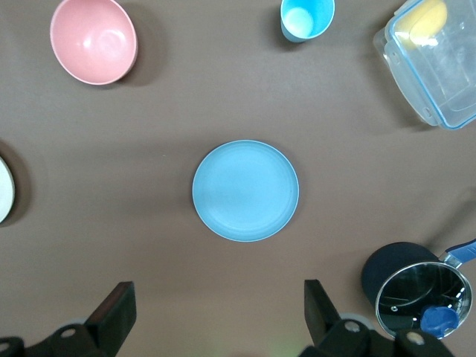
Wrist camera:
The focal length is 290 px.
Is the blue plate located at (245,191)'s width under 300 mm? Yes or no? yes
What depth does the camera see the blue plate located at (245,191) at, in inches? 22.1 in
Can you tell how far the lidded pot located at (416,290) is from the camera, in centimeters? 55.5 cm
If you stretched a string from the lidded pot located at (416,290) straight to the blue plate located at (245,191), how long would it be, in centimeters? 38.4 cm
